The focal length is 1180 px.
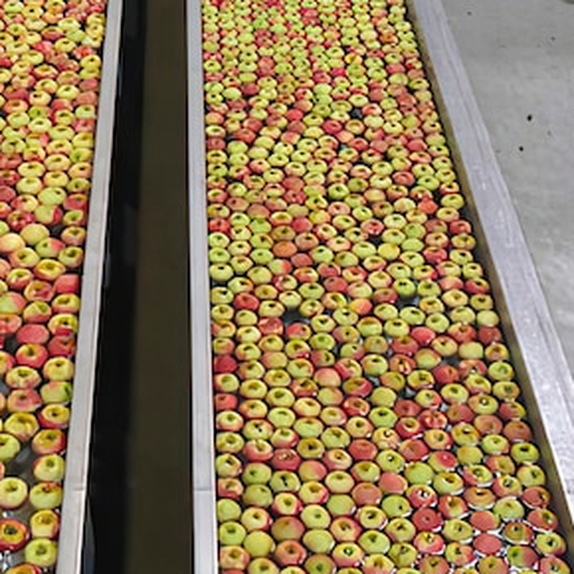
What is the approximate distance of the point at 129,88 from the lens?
4.40 m

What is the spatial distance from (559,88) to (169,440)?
193cm

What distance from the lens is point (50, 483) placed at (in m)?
2.64

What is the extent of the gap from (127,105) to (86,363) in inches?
65.3

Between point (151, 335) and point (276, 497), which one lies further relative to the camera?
point (151, 335)

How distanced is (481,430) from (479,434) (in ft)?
0.04

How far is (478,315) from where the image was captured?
323 centimetres

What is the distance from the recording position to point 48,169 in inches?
139

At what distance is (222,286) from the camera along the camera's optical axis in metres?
3.24

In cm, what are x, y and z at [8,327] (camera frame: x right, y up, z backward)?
(-72, -11, -301)

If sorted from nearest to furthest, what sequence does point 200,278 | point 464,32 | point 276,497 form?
point 276,497
point 200,278
point 464,32

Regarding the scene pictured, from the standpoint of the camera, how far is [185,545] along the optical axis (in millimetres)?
3042

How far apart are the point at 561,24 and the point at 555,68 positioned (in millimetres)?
330

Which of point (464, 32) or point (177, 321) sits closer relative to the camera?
point (177, 321)

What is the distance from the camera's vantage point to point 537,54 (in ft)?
14.4

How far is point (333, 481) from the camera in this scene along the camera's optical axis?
2.73 metres

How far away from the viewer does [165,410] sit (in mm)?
3370

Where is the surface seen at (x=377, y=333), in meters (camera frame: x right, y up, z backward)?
(0.23, -0.12, -3.14)

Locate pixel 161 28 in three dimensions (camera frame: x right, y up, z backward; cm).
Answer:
(-52, 106, -482)

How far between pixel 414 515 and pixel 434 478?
0.12m

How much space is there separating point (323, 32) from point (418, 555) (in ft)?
7.36

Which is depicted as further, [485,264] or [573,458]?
[485,264]

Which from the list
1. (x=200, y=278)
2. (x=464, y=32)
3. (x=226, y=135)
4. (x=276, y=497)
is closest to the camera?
(x=276, y=497)
